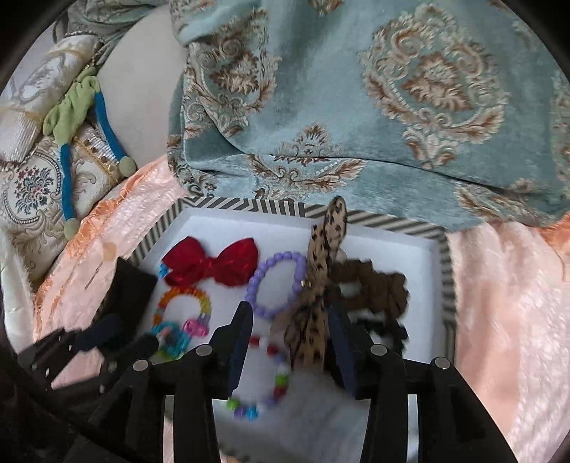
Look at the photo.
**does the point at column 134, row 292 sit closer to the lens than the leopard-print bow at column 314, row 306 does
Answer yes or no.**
no

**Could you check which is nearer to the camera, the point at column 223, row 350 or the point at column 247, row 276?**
point at column 223, row 350

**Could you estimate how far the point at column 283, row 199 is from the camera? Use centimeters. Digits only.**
28.6

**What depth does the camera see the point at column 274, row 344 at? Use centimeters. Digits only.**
16.8

